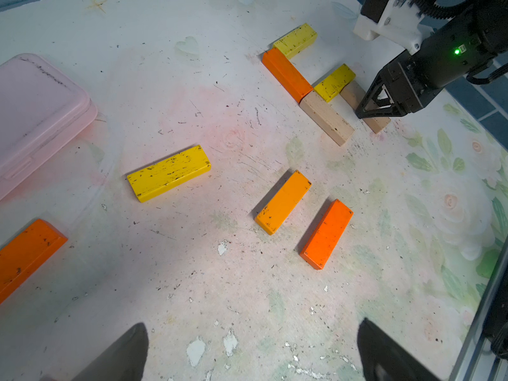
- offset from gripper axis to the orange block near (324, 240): Right 8.8 cm, down 7.0 cm.
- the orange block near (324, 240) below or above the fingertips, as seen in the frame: Above.
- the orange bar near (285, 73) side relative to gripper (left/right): Right.
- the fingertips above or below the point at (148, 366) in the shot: Above.
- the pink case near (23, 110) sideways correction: Left 22.8 cm.
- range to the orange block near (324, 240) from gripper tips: 19.0 cm.
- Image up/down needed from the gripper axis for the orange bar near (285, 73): Up.
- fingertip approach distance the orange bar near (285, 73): 30.4 cm.
